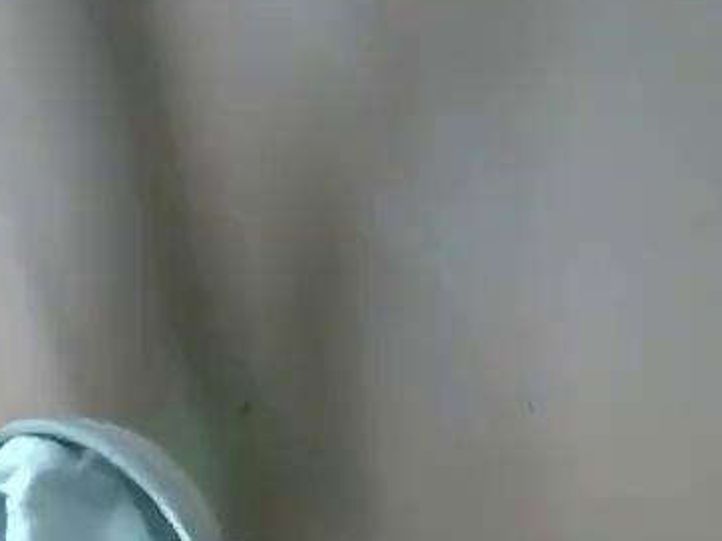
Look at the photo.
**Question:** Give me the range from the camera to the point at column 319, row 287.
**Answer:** about 47.1 cm

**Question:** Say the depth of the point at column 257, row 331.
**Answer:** about 50.8 cm

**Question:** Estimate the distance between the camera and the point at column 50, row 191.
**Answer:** about 53.4 cm

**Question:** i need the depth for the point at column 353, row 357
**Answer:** about 48.4 cm

